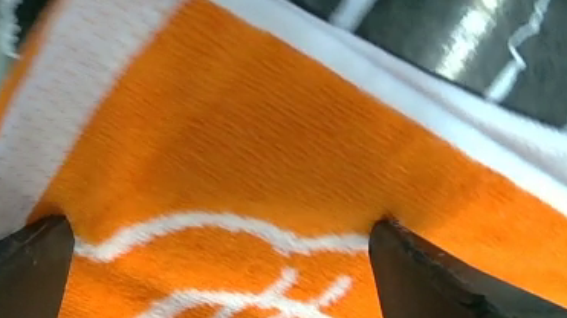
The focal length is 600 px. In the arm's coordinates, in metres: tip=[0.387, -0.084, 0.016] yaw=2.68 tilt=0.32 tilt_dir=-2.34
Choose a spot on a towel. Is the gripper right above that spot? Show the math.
Towel: pixel (223, 141)
Where the gripper would land: (216, 235)
Offset right in the picture ≈ 0.001 m
Offset up in the picture ≈ 0.027 m
Picture right, in the arm's axes = (cos(yaw), sin(yaw)) = (cos(2.68), sin(2.68)) = (-0.895, 0.445)
Picture up, in the arm's axes = (-sin(yaw), cos(yaw)) = (-0.445, -0.895)
Move = offset right · picture right + offset up · picture up = 0.001 · (-0.895, 0.445) + 0.027 · (-0.445, -0.895) = (-0.013, -0.024) m
Goal = tip + move = (0.387, -0.084) + (-0.013, -0.024) = (0.374, -0.108) m
Distance to move = √((-0.013)² + (-0.024)²) = 0.027 m
Lined up (within 0.02 m)? 0.027 ≥ 0.02, so no
